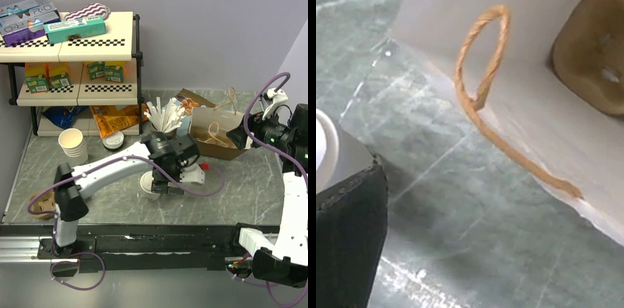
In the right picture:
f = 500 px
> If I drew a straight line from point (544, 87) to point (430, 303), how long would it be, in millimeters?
238mm.
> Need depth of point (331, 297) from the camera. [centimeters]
11.5cm.
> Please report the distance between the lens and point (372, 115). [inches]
22.3in.
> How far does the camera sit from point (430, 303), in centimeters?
50.2cm.
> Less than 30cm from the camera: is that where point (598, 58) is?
Nope.
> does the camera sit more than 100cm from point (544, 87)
Nope.
